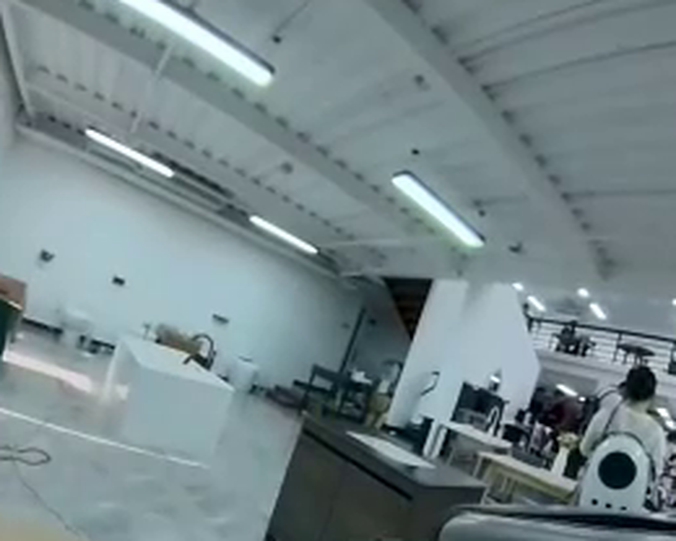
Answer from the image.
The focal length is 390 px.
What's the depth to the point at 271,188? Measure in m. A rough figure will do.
4.74 meters.
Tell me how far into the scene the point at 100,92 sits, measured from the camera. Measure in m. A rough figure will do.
3.64 meters.
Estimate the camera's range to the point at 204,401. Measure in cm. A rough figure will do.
255 centimeters.
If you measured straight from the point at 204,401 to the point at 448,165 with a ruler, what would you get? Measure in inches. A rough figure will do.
100 inches.
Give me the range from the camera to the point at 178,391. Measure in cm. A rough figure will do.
247 centimeters.
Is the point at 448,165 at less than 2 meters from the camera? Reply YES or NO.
NO.
